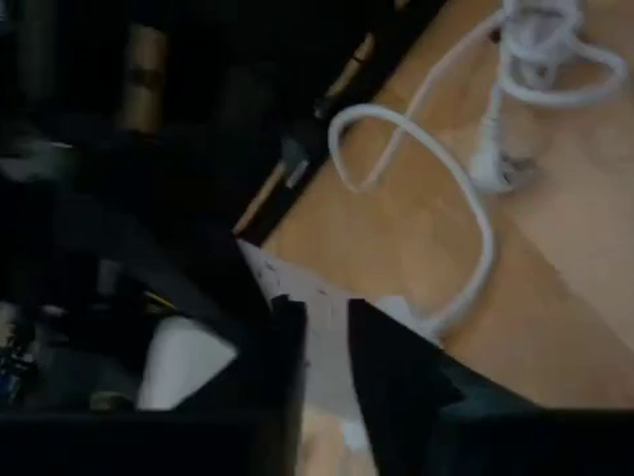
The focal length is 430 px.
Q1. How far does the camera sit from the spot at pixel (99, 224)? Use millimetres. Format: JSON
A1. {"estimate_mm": 126}

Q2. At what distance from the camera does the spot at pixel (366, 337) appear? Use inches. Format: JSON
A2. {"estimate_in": 3.4}

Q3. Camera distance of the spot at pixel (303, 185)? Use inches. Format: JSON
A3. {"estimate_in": 24.0}

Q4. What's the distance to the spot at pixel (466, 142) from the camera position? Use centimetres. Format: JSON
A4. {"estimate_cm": 35.6}

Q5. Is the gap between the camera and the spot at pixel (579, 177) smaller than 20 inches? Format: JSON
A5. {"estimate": true}

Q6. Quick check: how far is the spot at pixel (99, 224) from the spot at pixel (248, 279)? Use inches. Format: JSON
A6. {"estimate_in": 2.0}

